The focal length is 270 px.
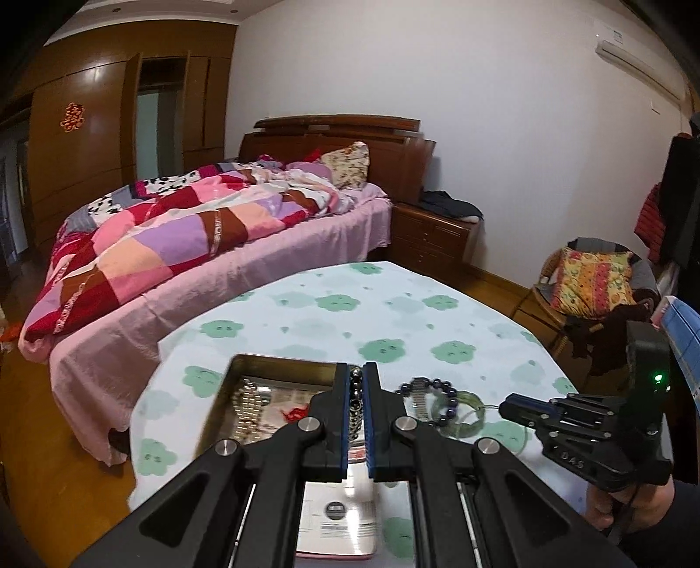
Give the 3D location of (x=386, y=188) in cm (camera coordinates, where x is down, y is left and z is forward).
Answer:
(-76.7, -23.2, 172.3)

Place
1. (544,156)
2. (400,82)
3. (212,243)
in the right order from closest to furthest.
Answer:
(212,243) → (544,156) → (400,82)

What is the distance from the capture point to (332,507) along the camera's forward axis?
181mm

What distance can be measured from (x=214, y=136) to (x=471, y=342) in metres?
3.639

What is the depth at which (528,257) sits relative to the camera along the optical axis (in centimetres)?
159.9

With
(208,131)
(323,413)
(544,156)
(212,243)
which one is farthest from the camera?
(208,131)

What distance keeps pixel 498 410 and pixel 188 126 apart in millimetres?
3538

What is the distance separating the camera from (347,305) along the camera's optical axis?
435 millimetres

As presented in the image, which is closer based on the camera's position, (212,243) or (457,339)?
(457,339)

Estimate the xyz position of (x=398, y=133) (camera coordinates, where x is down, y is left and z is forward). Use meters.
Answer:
(-1.201, -0.327, 1.640)

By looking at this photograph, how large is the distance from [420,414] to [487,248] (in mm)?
1804

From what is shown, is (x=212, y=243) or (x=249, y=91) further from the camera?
(x=249, y=91)

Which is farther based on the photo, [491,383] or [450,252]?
[450,252]

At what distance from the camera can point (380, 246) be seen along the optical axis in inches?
66.25

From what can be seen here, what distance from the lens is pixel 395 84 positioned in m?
1.533

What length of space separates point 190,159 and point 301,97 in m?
1.524

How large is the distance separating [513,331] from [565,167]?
1.642 meters

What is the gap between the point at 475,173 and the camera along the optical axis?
5.137ft

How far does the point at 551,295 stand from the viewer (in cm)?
95.0

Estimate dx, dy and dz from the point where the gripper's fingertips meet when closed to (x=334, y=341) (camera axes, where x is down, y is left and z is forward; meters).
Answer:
(0.021, 0.026, 0.238)

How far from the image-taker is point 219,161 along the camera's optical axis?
9.343 ft

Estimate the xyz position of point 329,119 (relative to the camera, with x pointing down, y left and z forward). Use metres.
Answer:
(-1.479, 0.190, 1.820)

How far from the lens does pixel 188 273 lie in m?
0.744

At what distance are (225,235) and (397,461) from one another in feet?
3.189

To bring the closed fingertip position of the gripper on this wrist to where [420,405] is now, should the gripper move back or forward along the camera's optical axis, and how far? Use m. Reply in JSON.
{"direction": "forward", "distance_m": 0.158}

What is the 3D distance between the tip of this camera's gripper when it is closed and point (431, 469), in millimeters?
77

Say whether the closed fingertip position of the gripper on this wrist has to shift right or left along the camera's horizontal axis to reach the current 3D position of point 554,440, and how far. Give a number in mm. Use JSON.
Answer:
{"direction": "right", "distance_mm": 142}
